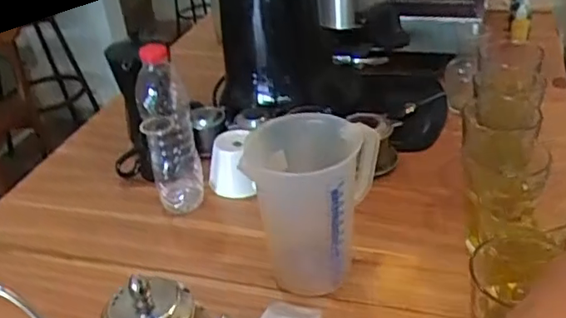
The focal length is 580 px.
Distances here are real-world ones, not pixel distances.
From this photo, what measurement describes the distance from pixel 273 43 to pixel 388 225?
1.294ft

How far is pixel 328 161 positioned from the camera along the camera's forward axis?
657mm

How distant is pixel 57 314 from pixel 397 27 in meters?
0.635

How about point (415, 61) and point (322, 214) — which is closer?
point (322, 214)

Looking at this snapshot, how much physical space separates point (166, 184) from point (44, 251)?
0.568 feet

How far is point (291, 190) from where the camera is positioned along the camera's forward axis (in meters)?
0.565

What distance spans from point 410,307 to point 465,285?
0.235 ft

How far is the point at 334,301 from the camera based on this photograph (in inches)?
24.55

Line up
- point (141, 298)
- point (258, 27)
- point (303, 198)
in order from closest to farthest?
point (141, 298) < point (303, 198) < point (258, 27)

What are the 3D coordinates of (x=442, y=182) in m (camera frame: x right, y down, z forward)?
(0.212, 0.032, 0.774)

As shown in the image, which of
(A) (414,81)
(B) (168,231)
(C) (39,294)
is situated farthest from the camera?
(A) (414,81)

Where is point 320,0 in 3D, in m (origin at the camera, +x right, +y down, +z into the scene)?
(0.059, -0.246, 0.904)

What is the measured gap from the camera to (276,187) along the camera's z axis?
56.8 cm

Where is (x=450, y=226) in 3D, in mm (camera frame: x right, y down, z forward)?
(205, 82, 711)

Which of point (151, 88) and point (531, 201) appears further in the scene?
point (151, 88)

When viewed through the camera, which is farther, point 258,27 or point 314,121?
point 258,27

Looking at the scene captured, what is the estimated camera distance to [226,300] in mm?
646

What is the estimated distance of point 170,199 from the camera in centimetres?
76.9

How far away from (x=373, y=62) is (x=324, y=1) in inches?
4.86

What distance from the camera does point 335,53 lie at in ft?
2.993

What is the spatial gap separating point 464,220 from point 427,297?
0.459 feet

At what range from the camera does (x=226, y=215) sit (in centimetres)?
76.8

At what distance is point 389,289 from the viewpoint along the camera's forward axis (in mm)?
629
